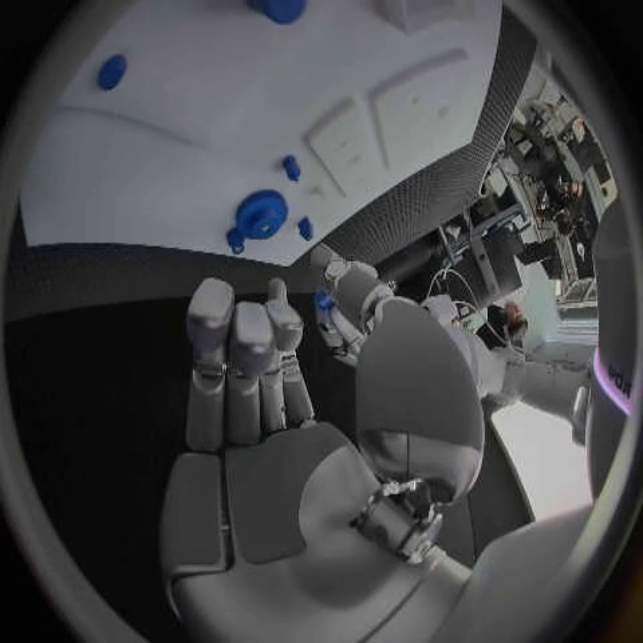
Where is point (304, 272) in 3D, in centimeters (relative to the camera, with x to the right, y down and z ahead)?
(-2.9, -9.8, 44.9)

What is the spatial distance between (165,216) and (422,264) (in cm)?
182.3

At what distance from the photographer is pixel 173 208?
12.1 cm

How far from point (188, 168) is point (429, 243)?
153.3 centimetres

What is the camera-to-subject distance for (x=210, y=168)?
0.112 metres

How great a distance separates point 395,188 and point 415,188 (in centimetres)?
5.8

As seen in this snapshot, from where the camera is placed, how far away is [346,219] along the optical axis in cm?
28.9

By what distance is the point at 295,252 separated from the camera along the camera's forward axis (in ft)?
1.072

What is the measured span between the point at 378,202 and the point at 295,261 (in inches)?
7.37

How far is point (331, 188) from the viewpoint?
20.4 cm

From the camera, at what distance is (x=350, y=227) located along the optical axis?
327mm

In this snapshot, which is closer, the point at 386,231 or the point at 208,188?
the point at 208,188

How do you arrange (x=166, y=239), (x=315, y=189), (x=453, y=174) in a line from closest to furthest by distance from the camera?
1. (x=166, y=239)
2. (x=315, y=189)
3. (x=453, y=174)

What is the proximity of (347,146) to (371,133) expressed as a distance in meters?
0.028

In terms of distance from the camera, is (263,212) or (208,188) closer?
(208,188)

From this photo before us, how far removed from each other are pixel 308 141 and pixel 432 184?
0.286m

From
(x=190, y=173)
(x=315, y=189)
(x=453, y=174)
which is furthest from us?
(x=453, y=174)

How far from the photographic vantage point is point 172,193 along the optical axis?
108 millimetres

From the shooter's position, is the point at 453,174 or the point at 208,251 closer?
the point at 208,251

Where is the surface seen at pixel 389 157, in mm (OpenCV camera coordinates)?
(90, -162, 177)

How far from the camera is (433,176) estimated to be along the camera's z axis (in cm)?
24.4

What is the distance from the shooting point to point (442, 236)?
38.78 inches

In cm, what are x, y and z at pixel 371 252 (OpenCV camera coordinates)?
(17.2, -17.1, 53.2)
